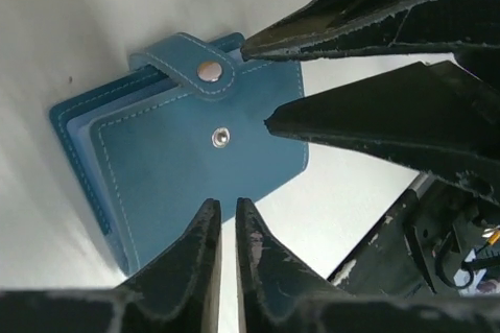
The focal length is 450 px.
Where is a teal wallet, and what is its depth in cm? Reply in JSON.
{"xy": [181, 152], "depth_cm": 17.9}
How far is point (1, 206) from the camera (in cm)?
16.8
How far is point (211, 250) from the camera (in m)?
0.100
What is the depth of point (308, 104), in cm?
17.7
